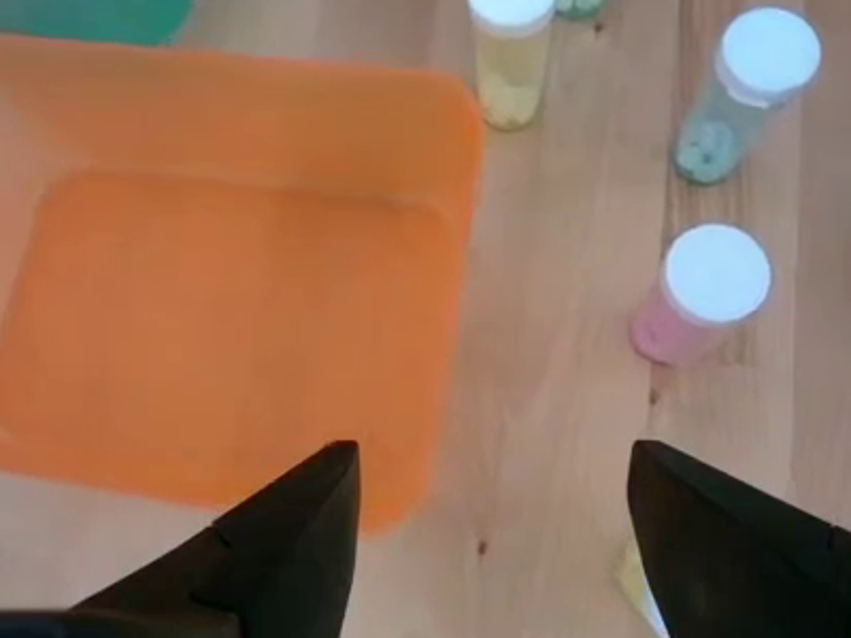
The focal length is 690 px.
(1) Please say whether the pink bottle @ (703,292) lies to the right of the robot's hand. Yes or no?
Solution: yes
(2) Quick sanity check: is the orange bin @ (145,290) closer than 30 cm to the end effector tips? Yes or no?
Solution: yes
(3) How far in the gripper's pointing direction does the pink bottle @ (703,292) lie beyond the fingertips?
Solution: 7.7 cm
